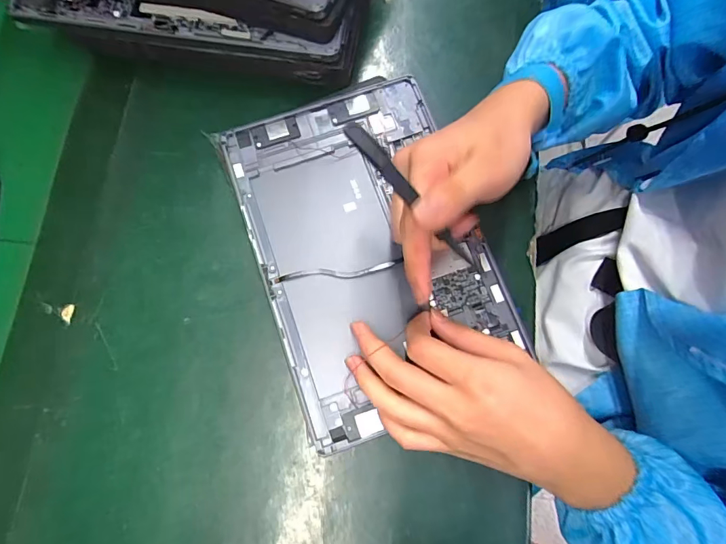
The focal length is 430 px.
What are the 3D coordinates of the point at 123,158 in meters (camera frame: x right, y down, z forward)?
(-0.203, -0.096, 0.360)

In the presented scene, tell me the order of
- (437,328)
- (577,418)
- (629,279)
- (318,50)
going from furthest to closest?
(629,279) → (318,50) → (437,328) → (577,418)

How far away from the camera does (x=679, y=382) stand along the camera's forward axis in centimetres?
33.7

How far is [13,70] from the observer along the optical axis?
0.40m

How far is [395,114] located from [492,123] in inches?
4.49

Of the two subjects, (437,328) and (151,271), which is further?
(151,271)

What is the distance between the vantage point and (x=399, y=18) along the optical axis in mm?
391

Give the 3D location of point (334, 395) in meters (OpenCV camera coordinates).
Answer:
(-0.020, 0.089, 0.305)

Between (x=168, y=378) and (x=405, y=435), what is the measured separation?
17.9 centimetres

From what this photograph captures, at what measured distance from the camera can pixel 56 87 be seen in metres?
0.39

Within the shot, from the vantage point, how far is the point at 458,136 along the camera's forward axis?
0.26 meters

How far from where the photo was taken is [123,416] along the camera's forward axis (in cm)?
31.0

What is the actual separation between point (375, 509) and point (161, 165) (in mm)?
321

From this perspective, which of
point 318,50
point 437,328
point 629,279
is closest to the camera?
point 437,328

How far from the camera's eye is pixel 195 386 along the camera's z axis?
12.42 inches

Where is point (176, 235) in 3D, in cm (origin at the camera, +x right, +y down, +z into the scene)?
(-15.1, -2.9, 34.5)

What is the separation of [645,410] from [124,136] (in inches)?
19.47

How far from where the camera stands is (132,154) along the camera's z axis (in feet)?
1.19

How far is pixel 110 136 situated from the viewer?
366 mm

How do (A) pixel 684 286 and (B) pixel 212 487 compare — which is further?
(A) pixel 684 286

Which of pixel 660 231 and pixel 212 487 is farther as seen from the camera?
pixel 660 231

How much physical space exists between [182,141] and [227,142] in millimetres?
51

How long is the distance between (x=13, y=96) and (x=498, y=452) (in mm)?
507
